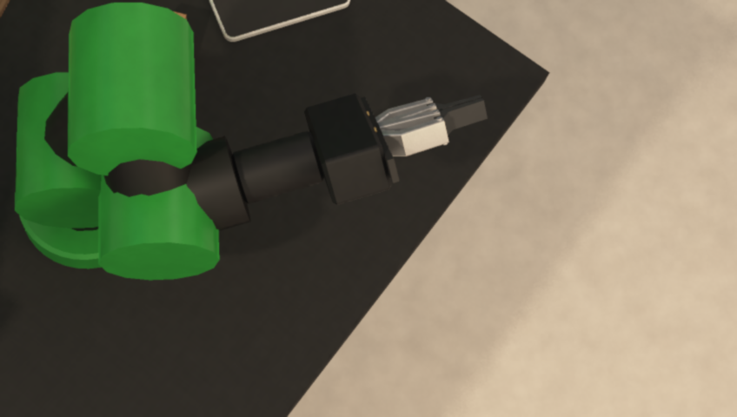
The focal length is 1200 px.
depth to pixel (305,52): 1.270 m
camera range to pixel (44,252): 1.142 m
depth at pixel (293,396): 1.137 m
straight-line distance pixel (229,248) to pixel (44,252): 0.175 m
pixel (229,248) depth estimate: 1.182 m
pixel (215,82) or pixel (92,208) in front: pixel (92,208)
